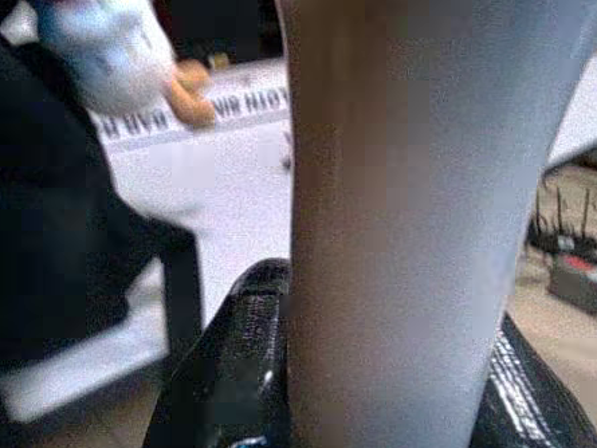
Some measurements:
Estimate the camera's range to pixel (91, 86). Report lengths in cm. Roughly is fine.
Roughly 28 centimeters from the viewpoint.
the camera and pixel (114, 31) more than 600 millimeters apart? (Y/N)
N.
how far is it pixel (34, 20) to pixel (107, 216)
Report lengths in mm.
Close to 102 millimeters.
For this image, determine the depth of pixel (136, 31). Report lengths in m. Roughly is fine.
Estimated at 0.29 meters.
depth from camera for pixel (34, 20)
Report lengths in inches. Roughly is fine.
It's about 10 inches away.
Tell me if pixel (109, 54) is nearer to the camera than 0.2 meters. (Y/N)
N.
